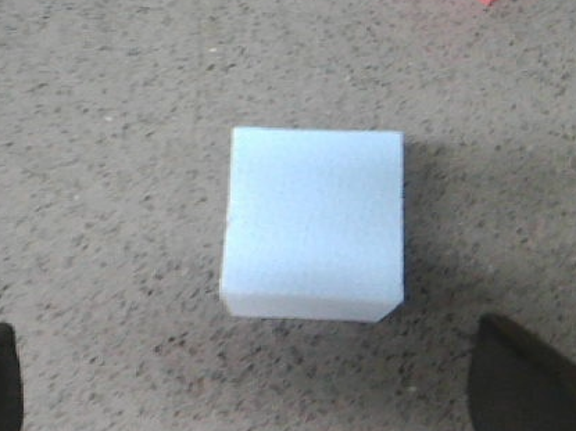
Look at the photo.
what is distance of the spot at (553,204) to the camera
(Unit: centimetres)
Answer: Approximately 29.9 cm.
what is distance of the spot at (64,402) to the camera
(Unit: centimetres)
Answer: Approximately 27.2 cm.
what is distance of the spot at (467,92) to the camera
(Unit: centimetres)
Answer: Approximately 31.2 cm.
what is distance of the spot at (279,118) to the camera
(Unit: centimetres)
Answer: Approximately 30.7 cm.
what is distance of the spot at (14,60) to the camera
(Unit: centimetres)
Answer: Approximately 31.2 cm.
